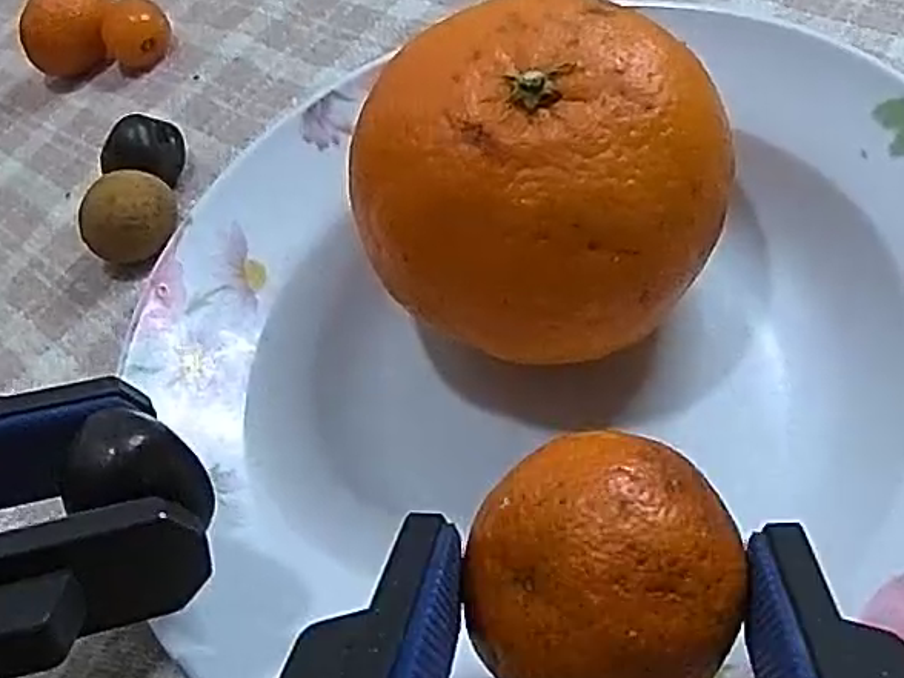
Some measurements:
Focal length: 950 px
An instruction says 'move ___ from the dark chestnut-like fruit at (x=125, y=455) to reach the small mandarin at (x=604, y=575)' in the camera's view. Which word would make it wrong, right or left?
left
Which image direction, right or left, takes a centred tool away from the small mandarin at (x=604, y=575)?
left
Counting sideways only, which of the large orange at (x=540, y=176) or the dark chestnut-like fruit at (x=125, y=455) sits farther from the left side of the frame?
the large orange
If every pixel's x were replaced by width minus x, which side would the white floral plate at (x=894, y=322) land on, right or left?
left
